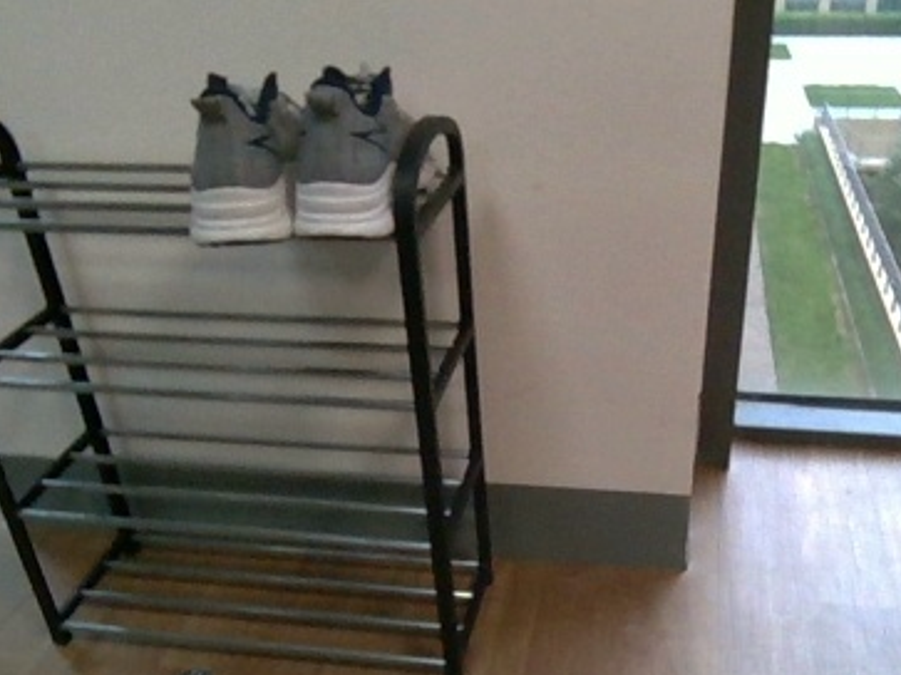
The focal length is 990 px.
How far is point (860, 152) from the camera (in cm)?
125.5
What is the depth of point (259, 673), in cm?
111.0
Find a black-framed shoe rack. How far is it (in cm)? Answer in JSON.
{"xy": [165, 576], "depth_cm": 126.5}
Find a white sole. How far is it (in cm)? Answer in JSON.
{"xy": [232, 212], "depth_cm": 79.1}
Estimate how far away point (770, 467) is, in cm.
145.3
